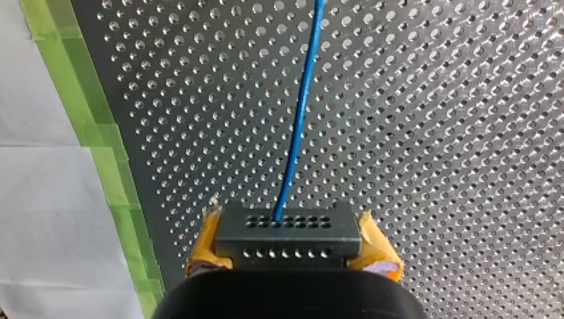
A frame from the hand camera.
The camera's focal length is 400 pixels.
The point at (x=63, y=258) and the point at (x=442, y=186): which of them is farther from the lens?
the point at (x=63, y=258)
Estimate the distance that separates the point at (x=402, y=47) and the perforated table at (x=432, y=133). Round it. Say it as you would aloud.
four inches
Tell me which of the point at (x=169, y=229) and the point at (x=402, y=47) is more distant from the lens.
the point at (x=169, y=229)
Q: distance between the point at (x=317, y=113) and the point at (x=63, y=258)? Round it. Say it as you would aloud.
sixteen inches
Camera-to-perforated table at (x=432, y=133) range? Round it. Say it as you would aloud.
seventeen inches
